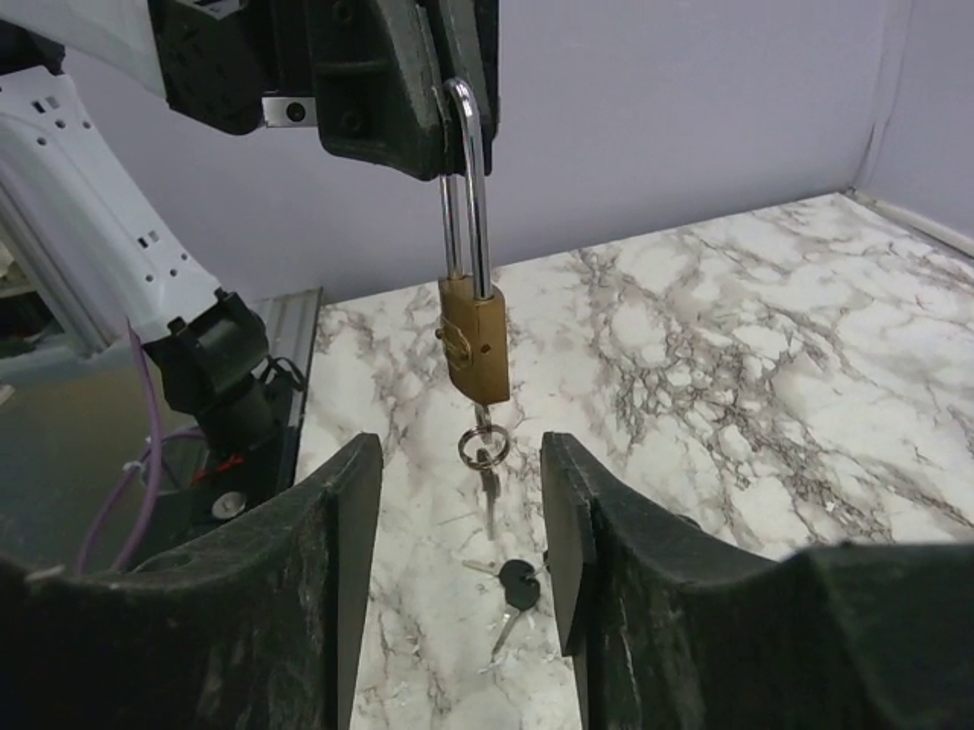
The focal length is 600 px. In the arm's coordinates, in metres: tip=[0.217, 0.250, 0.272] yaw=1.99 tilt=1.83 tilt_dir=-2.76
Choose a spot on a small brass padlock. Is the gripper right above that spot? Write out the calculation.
Small brass padlock: pixel (472, 330)
Where the gripper would land: below the picture
Error right in the picture ≈ 0.007 m
Error up in the picture ≈ 0.009 m
Picture right, in the arm's axes = (cos(yaw), sin(yaw)) = (cos(1.99), sin(1.99)) = (-0.407, 0.913)
Picture up, in the arm's axes = (-sin(yaw), cos(yaw)) = (-0.913, -0.407)
Move = error right × picture right + error up × picture up = 0.007 × (-0.407, 0.913) + 0.009 × (-0.913, -0.407) = (-0.011, 0.003) m
Goal = tip + move = (0.217, 0.250) + (-0.011, 0.003) = (0.206, 0.253) m
Length of the move = √((-0.011)² + 0.003²) = 0.011 m
Lined up (within 0.02 m)? 0.011 < 0.02, so yes
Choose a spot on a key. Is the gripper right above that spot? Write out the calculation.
Key: pixel (522, 592)
Where the gripper would land: below the picture
Error right in the picture ≈ -0.002 m
Error up in the picture ≈ 0.123 m
Picture right, in the arm's axes = (cos(yaw), sin(yaw)) = (cos(1.99), sin(1.99)) = (-0.407, 0.913)
Picture up, in the arm's axes = (-sin(yaw), cos(yaw)) = (-0.913, -0.407)
Move = error right × picture right + error up × picture up = -0.002 × (-0.407, 0.913) + 0.123 × (-0.913, -0.407) = (-0.111, -0.052) m
Goal = tip + move = (0.217, 0.250) + (-0.111, -0.052) = (0.106, 0.198) m
Length of the move = √((-0.111)² + (-0.052)²) = 0.123 m
Lined up (within 0.02 m)? 0.123 ≥ 0.02, so no
